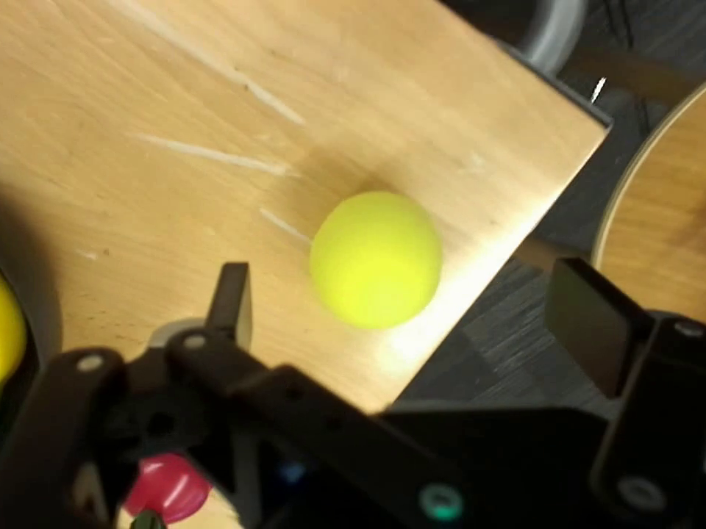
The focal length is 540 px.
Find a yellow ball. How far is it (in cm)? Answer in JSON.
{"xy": [377, 243], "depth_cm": 21.8}
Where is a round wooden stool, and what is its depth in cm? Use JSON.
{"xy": [685, 254], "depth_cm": 39.1}
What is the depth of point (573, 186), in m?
1.15
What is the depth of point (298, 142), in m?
0.25
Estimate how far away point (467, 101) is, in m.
0.25
